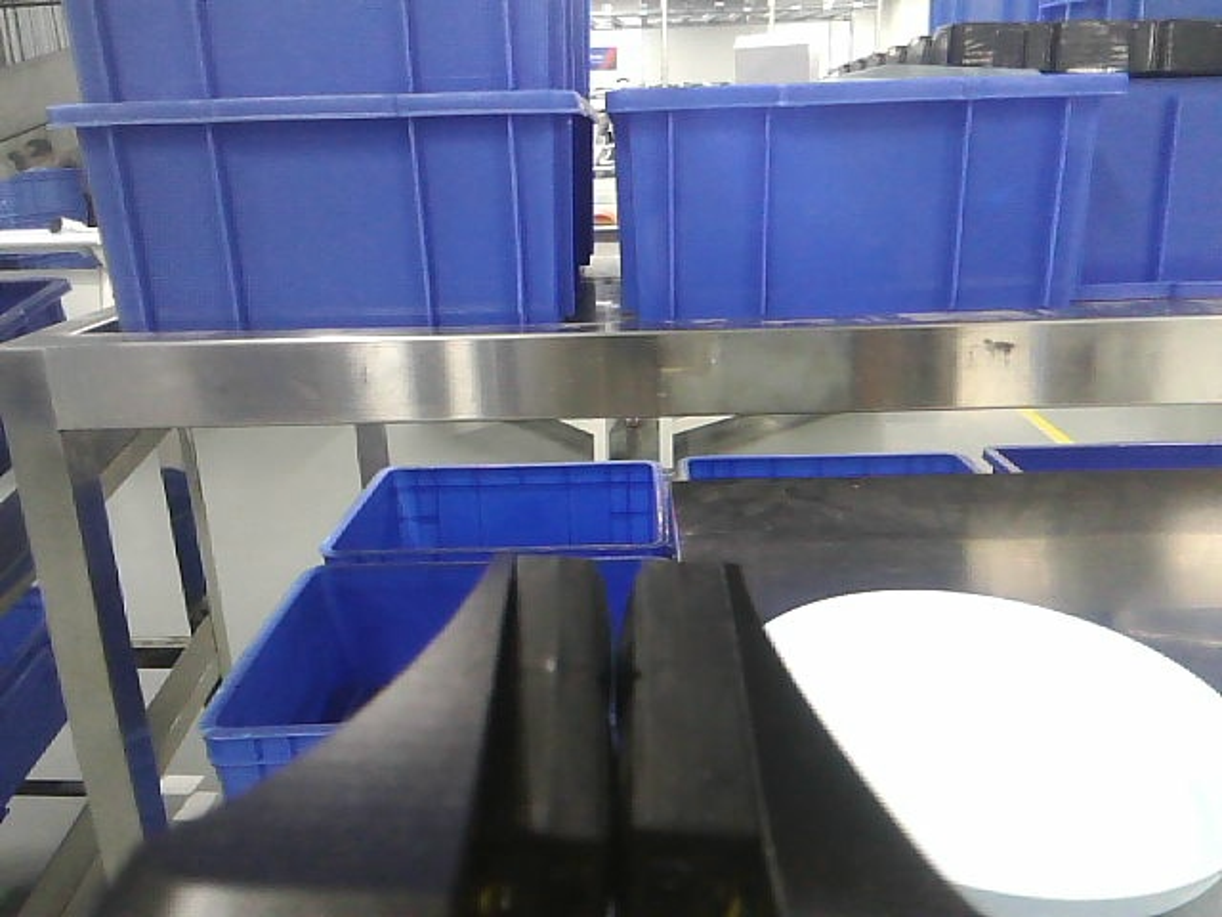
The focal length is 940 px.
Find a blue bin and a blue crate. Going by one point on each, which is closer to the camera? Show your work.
Blue bin: at (1156, 182), depth ≈ 75.0 cm
Blue crate: at (961, 224), depth ≈ 65.9 cm
Comparison: 65.9 < 75.0
Closer to the camera: blue crate
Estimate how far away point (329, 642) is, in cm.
111.0
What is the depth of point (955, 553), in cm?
52.1
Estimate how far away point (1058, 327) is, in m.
0.609
